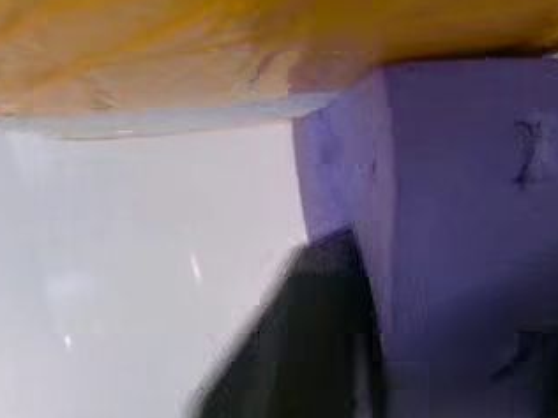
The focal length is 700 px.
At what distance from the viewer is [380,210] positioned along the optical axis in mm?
66

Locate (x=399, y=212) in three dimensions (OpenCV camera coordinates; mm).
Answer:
(11, 0, 63)

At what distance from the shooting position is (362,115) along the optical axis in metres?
0.07

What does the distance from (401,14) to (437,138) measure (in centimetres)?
1.2

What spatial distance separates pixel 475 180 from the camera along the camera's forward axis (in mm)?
61

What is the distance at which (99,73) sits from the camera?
0.230ft

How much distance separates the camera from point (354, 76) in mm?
69

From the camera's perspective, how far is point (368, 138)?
68mm

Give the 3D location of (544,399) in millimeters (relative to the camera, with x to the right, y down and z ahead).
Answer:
(29, 21, 75)

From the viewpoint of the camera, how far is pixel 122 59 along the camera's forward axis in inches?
2.60

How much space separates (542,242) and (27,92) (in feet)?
0.18

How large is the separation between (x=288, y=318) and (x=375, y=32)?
30 mm

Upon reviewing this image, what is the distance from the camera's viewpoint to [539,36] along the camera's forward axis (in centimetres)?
6.1

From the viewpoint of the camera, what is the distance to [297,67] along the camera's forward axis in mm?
68

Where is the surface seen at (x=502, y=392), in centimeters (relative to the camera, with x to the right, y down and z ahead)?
(2.4, 2.0, 7.4)
